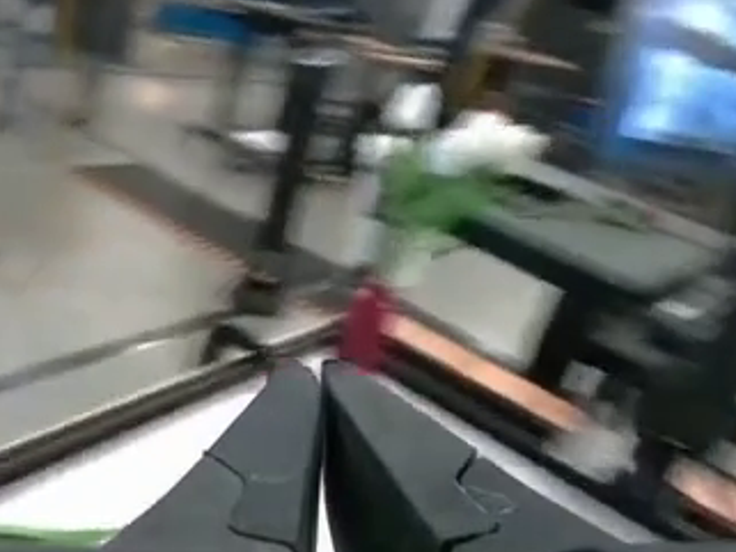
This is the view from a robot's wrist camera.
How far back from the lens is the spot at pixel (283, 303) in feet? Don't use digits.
ten feet
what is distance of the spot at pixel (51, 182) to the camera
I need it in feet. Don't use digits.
eleven feet
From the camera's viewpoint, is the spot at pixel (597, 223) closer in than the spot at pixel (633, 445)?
no
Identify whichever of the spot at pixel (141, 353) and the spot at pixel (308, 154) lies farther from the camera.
the spot at pixel (308, 154)
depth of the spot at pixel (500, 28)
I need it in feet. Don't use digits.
four feet
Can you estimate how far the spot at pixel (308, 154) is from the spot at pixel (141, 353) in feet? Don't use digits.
three feet
